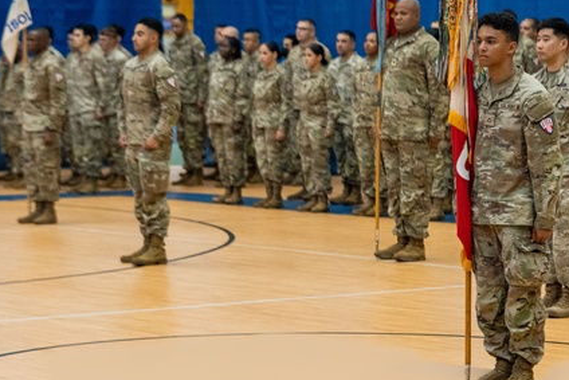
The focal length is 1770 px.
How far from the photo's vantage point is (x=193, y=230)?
58.4 ft

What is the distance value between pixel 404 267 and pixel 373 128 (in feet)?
15.6

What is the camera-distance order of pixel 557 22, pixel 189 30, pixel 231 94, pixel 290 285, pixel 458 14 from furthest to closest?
pixel 189 30 > pixel 231 94 > pixel 290 285 > pixel 557 22 > pixel 458 14

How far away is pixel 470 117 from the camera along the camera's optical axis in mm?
8767

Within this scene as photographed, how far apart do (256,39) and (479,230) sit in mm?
14130

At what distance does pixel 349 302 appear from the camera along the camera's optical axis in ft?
40.4

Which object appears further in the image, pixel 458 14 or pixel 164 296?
pixel 164 296

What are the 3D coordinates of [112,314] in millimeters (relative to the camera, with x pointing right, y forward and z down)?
(-1131, 11672, 818)

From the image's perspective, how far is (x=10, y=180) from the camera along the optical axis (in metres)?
24.3

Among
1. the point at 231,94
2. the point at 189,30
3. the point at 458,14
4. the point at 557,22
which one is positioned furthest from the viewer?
the point at 189,30

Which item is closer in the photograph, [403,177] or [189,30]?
[403,177]

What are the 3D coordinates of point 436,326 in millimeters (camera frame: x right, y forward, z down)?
(955, 11112, 858)

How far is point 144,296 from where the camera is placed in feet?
41.5

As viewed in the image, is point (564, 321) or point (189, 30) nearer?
point (564, 321)

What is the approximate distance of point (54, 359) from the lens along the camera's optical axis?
32.3ft

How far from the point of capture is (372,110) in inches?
753

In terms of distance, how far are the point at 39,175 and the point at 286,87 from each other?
3809mm

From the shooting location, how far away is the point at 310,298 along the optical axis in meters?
12.5

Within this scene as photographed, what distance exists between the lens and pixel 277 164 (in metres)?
20.4

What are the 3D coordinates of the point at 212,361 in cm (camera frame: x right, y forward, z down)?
(-39, 972, 94)

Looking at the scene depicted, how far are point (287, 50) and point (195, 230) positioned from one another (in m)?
5.29

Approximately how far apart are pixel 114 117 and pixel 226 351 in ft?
43.7

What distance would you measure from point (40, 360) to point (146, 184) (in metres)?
4.68
